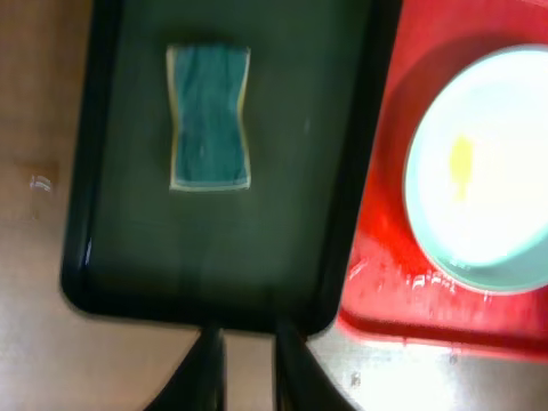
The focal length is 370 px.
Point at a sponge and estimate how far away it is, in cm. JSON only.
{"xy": [207, 66], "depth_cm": 23.7}
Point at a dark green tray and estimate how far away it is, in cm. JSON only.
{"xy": [224, 258], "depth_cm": 28.3}
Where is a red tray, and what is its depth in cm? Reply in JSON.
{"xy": [404, 306], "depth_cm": 31.1}
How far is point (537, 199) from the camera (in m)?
0.313
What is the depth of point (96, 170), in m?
0.257
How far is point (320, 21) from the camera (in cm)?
26.7
